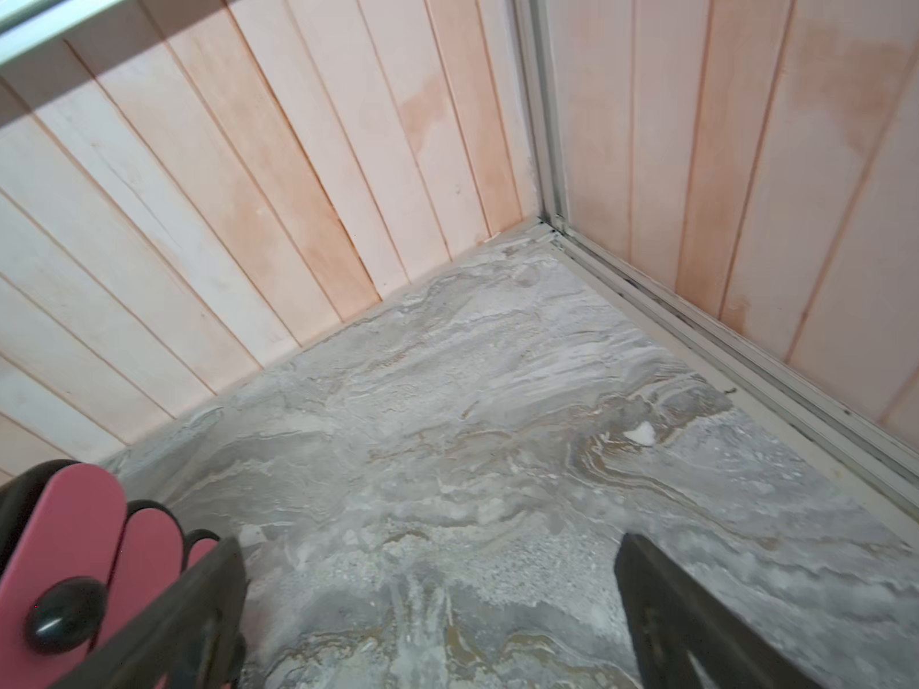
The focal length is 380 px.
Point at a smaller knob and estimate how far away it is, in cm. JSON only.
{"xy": [65, 615], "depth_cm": 18.8}
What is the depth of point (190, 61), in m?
0.380
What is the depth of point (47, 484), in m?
0.228
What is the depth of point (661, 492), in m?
0.278
